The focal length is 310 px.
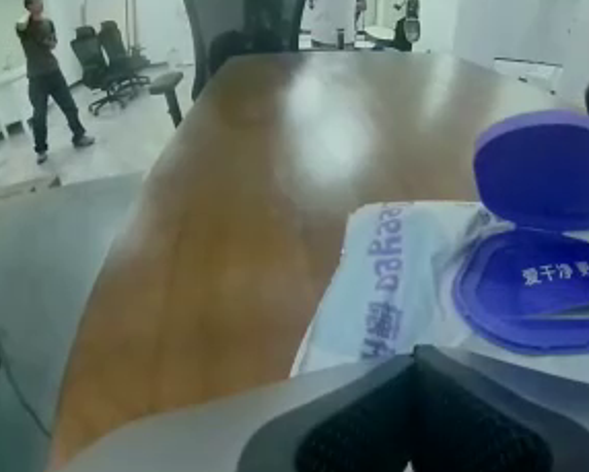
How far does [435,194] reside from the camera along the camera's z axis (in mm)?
194

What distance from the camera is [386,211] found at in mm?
144

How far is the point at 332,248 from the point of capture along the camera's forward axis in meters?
0.168

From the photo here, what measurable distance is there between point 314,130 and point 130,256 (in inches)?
7.61

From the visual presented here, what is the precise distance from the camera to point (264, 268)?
16.4 centimetres

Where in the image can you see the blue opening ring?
(563, 295)

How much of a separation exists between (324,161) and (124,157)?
9.526ft

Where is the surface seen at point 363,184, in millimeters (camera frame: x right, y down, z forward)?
(47, -36, 213)

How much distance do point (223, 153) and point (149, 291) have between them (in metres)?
0.148

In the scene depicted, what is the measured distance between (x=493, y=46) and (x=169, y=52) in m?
5.590

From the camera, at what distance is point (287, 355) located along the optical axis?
4.96 inches

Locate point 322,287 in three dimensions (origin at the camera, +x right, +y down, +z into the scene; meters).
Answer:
(0.013, 0.025, 0.150)

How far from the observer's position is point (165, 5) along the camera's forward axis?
4.896m

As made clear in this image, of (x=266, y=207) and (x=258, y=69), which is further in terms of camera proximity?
(x=258, y=69)

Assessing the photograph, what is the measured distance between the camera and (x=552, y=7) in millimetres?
1624

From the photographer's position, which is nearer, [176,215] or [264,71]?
[176,215]

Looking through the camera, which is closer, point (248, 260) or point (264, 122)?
point (248, 260)

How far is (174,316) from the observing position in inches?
5.86
